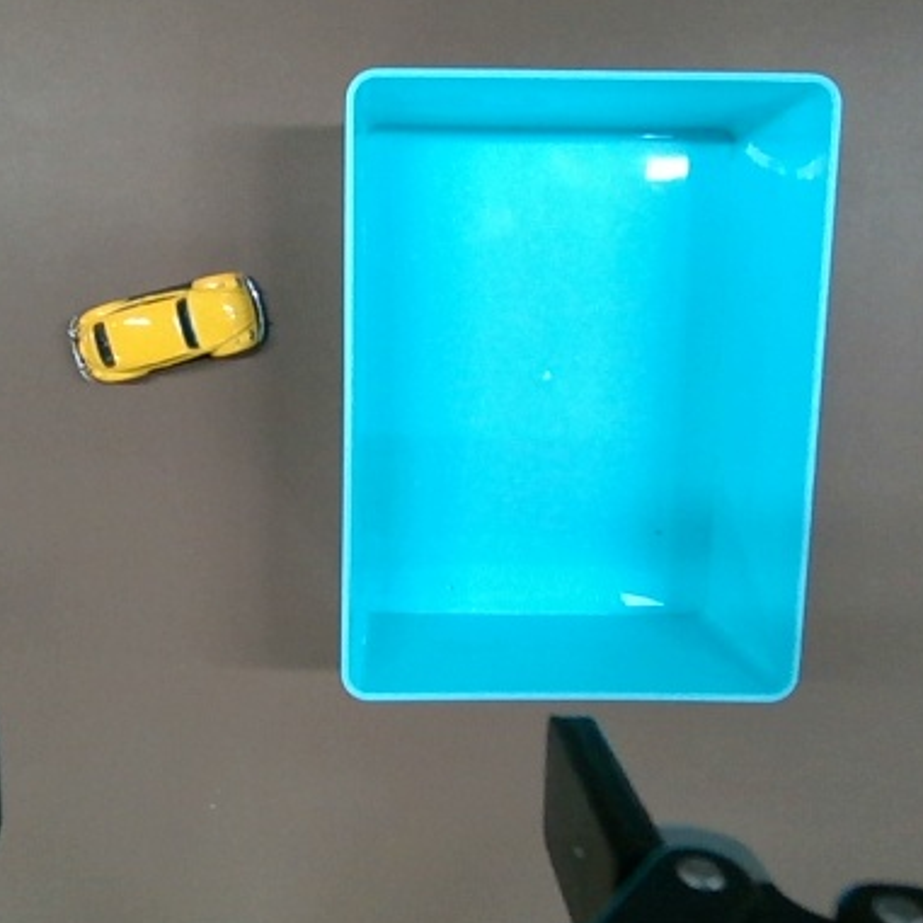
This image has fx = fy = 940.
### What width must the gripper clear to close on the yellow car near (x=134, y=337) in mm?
About 43 millimeters.

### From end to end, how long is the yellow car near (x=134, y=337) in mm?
Estimated 115 millimeters.

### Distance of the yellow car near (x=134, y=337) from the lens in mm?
Maybe 535 millimeters.

